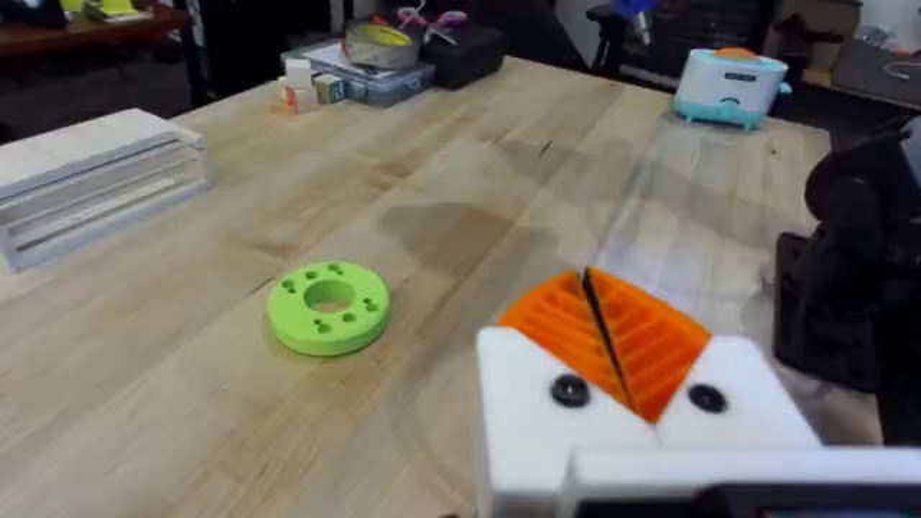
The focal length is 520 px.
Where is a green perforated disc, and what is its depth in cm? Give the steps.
Location: (331, 297)
Edges: (268, 308), (389, 308)
Span in pixels = 389 - 268 = 121 px
Actual span ≈ 8.6 cm
Distance from the camera = focal length · actual span / span in pixels = 520 · 8.6 / 121 = 37.0 cm
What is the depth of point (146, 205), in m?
0.48
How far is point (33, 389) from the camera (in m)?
0.33
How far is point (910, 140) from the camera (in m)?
0.33
